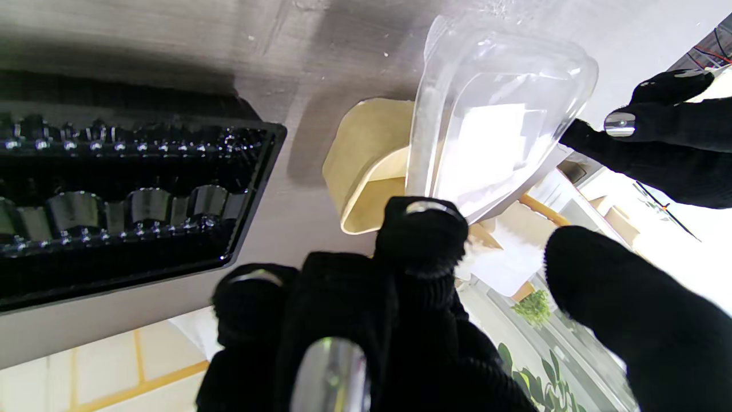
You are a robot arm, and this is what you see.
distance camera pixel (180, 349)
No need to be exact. It's roughly 352 mm from the lens.
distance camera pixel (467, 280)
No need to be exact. It's roughly 555 mm from the lens.
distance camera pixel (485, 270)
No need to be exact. It's roughly 606 mm from the lens.
